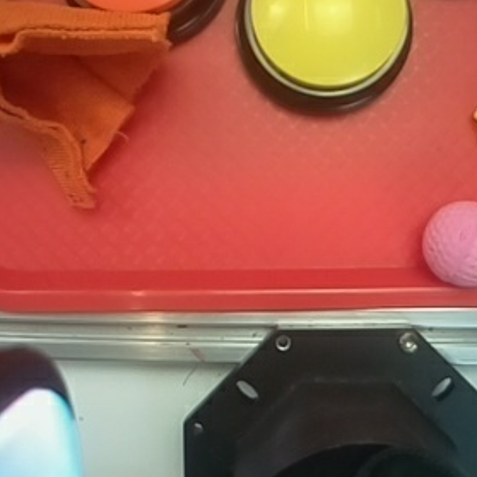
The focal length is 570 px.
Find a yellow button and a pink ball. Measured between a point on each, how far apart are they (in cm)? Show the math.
Yellow button: at (325, 17), depth ~ 25.7 cm
Pink ball: at (467, 243), depth ~ 26.0 cm
Difference in the image plane ~ 12.3 cm
Depth difference = 26.0 - 25.7 = 0.3 cm
Total distance = sqrt(difference in the image plane**2 + depth difference**2) = sqrt(12.3**2 + 0.3**2) = 12.3 cm
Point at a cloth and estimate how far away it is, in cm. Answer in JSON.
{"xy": [33, 77], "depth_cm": 25.9}
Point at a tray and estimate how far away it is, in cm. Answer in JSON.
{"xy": [289, 259], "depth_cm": 29.0}
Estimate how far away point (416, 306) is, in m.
0.28
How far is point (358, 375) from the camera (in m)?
0.27
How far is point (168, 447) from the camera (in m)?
0.29
